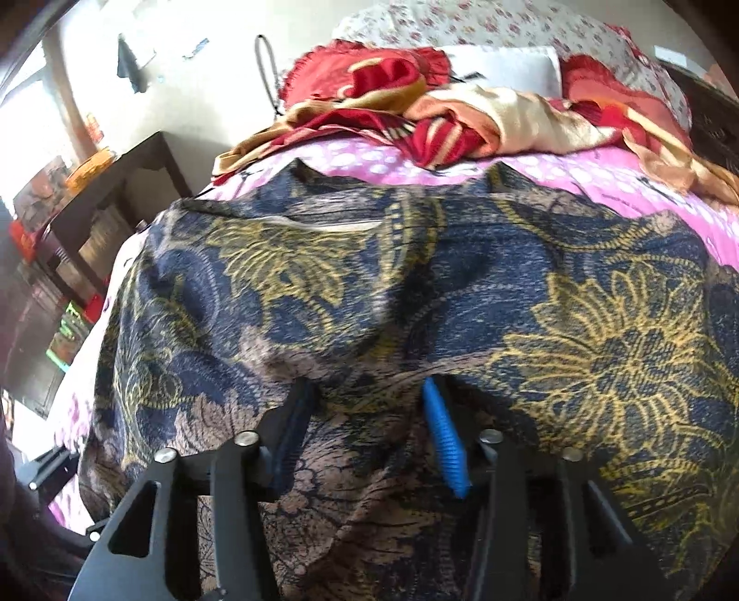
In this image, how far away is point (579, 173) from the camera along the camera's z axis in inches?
5.74

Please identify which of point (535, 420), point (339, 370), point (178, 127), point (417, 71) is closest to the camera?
point (535, 420)

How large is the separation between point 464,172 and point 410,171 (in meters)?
0.041

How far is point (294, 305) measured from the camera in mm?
125

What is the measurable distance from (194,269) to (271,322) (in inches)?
3.11

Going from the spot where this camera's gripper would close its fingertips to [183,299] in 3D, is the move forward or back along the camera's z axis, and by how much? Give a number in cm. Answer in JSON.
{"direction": "forward", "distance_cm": 2.2}

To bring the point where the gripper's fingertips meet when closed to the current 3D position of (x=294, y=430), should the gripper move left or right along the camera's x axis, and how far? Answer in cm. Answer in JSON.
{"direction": "left", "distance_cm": 2.5}

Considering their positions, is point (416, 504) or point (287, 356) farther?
point (287, 356)

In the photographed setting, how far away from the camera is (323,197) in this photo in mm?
149

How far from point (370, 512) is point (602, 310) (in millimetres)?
119

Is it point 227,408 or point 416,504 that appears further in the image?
point 227,408

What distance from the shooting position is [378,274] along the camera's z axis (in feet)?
0.364

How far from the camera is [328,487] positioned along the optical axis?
0.095m

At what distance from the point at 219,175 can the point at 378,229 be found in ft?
0.818

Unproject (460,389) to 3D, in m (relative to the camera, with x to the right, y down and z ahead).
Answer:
(0.034, 0.030, 0.101)

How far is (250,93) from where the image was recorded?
884 mm

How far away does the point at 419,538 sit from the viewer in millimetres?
80

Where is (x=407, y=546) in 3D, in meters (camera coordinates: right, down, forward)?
(0.014, 0.088, 0.078)

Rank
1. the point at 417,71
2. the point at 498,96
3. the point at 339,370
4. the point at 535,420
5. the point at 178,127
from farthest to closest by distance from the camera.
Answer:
the point at 178,127 → the point at 417,71 → the point at 498,96 → the point at 339,370 → the point at 535,420

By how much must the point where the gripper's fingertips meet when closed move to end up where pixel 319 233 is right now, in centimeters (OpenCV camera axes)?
(-2.7, -7.5, 0.8)

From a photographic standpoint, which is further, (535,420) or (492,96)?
(492,96)

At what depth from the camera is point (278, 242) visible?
141mm

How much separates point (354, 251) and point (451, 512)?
116mm

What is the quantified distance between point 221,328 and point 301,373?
6.0cm

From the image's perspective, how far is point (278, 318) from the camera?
0.414 ft

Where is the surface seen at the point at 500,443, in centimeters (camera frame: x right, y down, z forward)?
(3.7, 3.8, 6.8)

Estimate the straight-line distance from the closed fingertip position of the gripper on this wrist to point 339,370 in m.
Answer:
0.025
